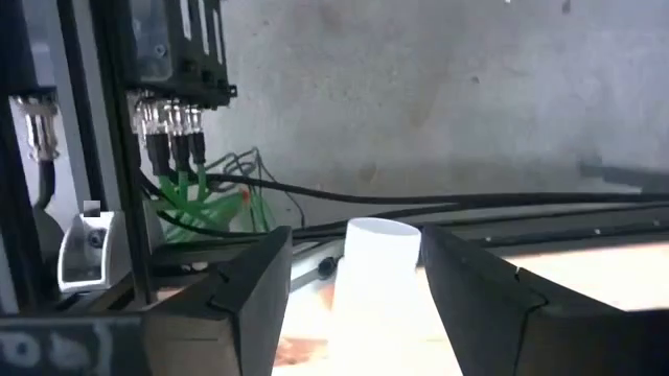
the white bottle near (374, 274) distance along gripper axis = 4.5 centimeters
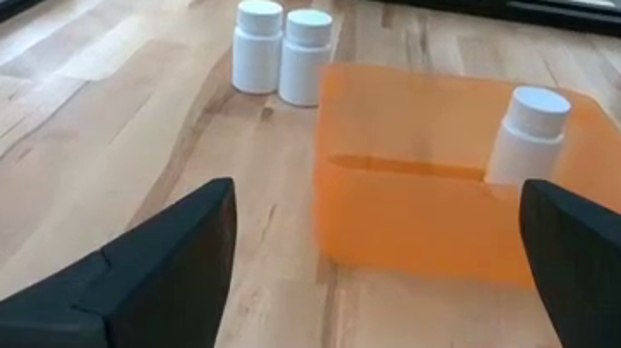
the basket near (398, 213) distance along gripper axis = 14.9 centimeters
